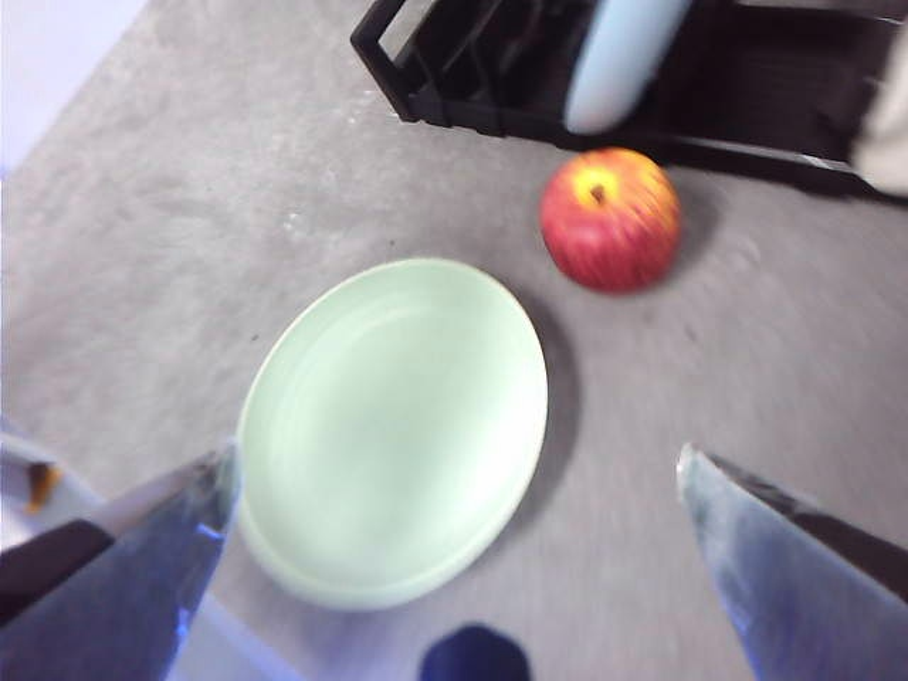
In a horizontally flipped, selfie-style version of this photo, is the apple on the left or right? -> left
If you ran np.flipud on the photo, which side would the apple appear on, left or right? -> right
